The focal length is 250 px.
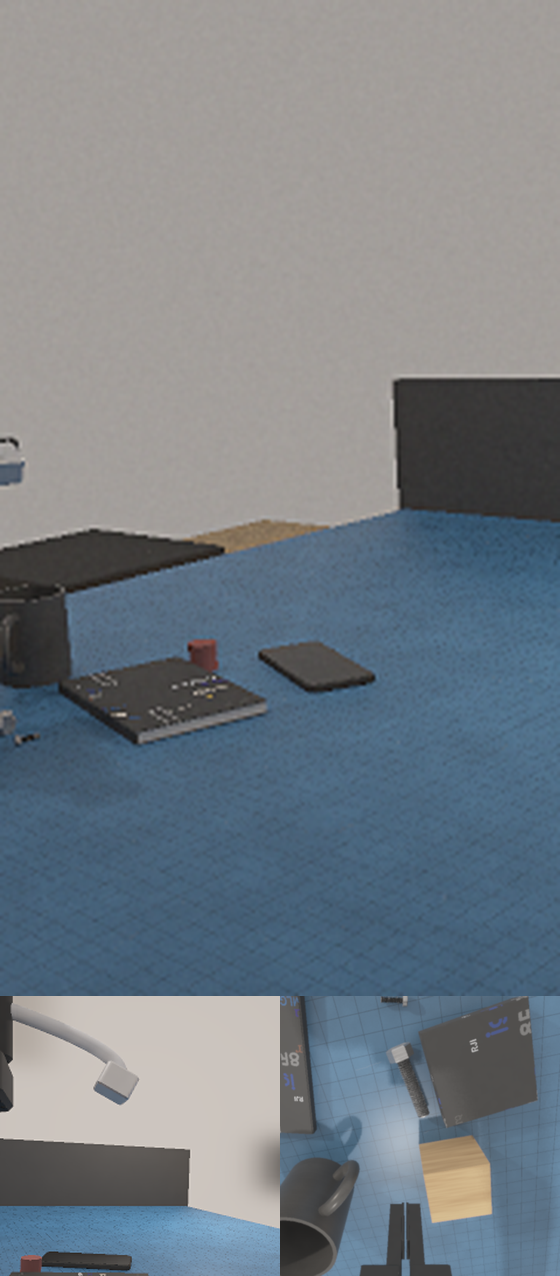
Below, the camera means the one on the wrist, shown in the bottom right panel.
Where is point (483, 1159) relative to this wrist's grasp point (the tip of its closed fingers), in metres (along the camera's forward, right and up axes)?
(0.063, 0.062, 0.025)

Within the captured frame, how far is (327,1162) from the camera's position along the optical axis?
0.245m

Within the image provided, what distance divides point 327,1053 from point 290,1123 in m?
0.073

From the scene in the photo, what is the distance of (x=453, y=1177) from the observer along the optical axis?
0.673 ft

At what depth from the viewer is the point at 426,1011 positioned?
198 mm

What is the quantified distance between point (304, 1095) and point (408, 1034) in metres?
0.104

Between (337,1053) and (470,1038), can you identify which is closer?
(470,1038)

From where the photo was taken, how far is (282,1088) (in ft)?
0.670

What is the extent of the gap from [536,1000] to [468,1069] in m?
0.079

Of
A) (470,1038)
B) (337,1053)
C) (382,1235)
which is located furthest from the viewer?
(382,1235)

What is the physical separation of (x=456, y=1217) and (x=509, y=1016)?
168 millimetres

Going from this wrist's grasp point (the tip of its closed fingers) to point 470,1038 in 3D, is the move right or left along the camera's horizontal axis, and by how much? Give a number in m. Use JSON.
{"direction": "right", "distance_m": 0.046}

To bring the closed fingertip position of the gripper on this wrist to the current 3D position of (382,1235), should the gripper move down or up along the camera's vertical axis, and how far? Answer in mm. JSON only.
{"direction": "down", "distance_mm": 79}

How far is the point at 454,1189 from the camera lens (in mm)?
211

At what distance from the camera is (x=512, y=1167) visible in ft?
0.893

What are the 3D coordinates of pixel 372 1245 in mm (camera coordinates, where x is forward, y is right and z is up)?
(309, -60, -139)

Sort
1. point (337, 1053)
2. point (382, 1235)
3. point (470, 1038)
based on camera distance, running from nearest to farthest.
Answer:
point (470, 1038) → point (337, 1053) → point (382, 1235)

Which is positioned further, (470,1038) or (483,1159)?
(483,1159)

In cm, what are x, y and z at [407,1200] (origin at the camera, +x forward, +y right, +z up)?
(28.2, -1.5, -7.4)

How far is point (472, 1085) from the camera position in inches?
7.86

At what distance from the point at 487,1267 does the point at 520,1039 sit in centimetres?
29.6

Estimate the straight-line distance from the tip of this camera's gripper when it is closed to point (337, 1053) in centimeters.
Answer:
14.5

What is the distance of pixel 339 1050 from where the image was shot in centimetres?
20.6

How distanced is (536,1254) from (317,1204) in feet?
0.966

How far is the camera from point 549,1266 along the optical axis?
13.77 inches

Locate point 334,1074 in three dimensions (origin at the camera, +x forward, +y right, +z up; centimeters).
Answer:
(21.4, -7.6, 5.5)
